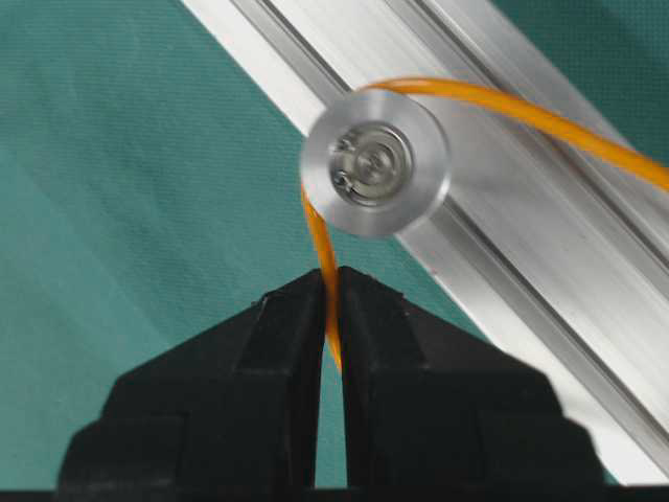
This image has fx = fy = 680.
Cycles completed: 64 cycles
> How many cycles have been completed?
64 cycles
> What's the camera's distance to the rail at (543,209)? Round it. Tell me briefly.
I'd say 18 centimetres.
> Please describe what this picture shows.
An orange cord or belt runs around a round silver metal wheel beside a grooved metal rail on a green surface, with black gripper fingers over the cord at the bottom.
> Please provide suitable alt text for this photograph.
Close-up of black gripper fingers at an orange band that curves around a metal wheel, with a metal rail and a green surface behind.
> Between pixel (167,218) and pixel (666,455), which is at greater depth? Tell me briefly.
Looks like pixel (167,218).
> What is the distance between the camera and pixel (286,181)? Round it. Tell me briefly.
It's roughly 22 centimetres from the lens.
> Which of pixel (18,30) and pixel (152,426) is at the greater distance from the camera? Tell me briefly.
My answer is pixel (18,30).
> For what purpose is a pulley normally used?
A pulley is normally used to guide a belt or cord and to transmit motion or change the direction of a force.
